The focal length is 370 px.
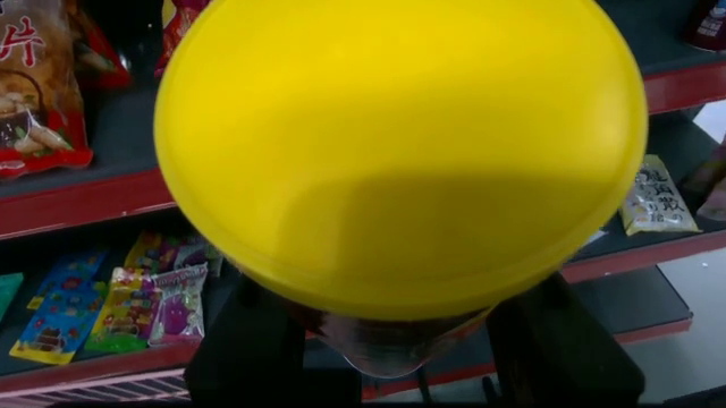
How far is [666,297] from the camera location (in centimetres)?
103.6

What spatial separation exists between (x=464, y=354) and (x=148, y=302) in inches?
29.89

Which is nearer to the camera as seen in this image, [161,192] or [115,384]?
[161,192]

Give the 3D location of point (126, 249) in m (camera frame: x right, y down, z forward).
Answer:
(-0.522, 0.084, 0.806)

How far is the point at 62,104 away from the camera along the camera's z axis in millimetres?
370

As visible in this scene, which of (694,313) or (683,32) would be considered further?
(694,313)

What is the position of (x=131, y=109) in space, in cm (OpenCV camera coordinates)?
(-26.5, -11.7, 41.7)

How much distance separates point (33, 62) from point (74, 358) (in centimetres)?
62.1

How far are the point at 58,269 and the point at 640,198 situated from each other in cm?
122.8

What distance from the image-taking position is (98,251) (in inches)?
32.08

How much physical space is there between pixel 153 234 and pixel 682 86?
0.913 metres

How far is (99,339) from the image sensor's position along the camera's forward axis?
2.304 feet

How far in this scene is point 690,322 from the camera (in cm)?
101.1

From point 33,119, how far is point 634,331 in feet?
4.273

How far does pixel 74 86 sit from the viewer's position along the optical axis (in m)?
0.389

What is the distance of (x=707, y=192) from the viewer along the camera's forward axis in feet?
2.382

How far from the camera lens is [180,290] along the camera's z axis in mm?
693

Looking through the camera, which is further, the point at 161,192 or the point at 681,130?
the point at 681,130

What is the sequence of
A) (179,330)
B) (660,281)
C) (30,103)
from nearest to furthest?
(30,103) < (179,330) < (660,281)

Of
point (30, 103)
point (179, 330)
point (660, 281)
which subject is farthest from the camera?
point (660, 281)

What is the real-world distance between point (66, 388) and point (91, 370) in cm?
6.8

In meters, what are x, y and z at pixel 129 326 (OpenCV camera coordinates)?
(-0.445, 0.219, 0.697)

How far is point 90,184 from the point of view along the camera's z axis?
0.348 meters
